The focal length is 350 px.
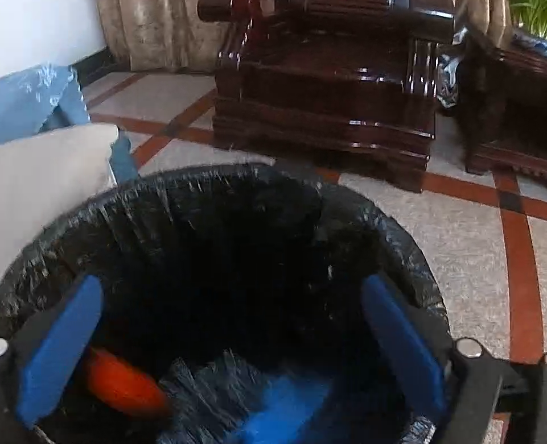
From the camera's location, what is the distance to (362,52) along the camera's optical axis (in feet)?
3.782

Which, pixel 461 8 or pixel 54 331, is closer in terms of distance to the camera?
pixel 54 331

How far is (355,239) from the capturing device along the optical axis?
0.908 feet

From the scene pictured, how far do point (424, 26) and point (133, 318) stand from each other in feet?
3.096

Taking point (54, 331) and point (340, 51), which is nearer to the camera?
point (54, 331)

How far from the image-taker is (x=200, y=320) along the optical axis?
0.397 meters

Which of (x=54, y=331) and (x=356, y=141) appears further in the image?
(x=356, y=141)

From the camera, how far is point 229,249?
1.161 feet

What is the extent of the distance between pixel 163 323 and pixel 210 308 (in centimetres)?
5.7

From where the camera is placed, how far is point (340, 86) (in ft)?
3.228

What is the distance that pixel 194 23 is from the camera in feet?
5.885

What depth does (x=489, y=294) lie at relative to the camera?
775 mm

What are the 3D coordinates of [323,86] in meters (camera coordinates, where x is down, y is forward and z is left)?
(-0.408, 1.004, -0.158)

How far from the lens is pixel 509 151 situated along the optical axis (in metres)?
1.056

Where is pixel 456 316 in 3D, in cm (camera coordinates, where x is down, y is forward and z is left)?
(23.6, 74.3, -44.6)

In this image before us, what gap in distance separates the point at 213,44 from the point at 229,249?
6.094ft

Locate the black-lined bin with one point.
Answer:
(346,203)

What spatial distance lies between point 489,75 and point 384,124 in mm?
444
